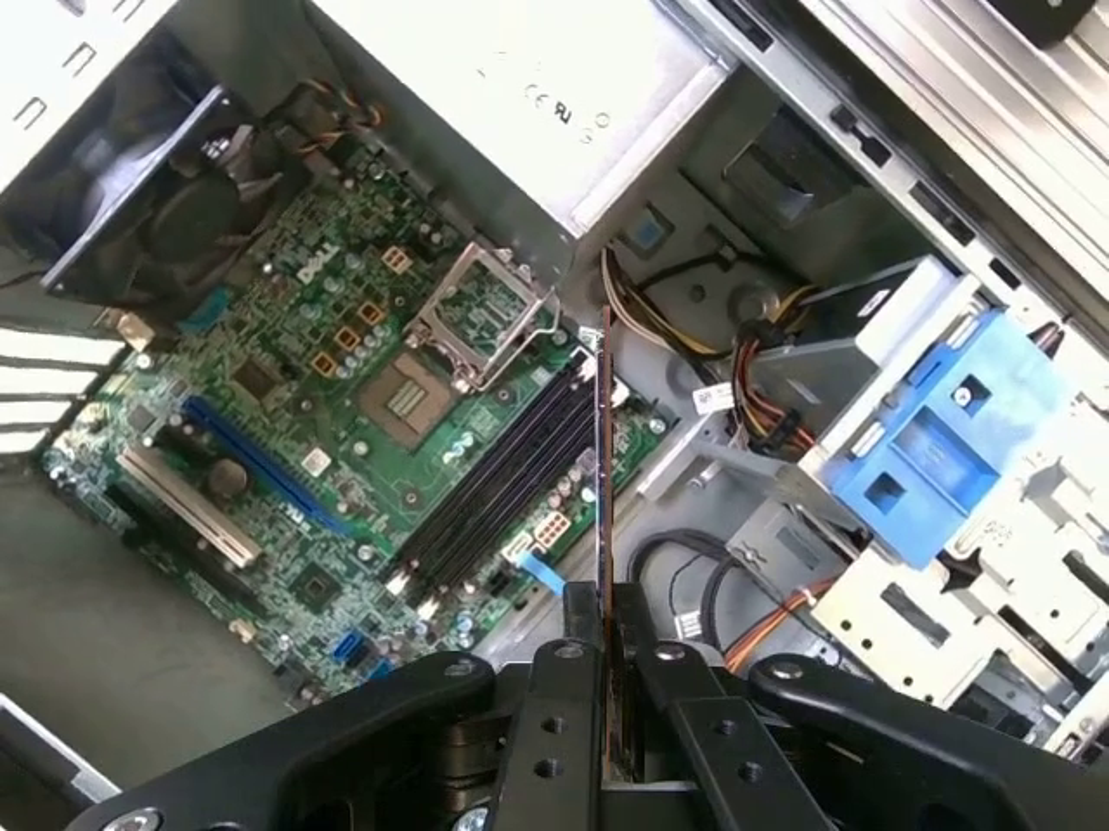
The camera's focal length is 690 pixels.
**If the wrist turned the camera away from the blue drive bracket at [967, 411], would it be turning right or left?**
Left.

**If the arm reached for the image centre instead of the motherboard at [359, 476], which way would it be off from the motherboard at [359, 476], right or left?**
Right.

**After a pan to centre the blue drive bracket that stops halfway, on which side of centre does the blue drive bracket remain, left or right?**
Right.

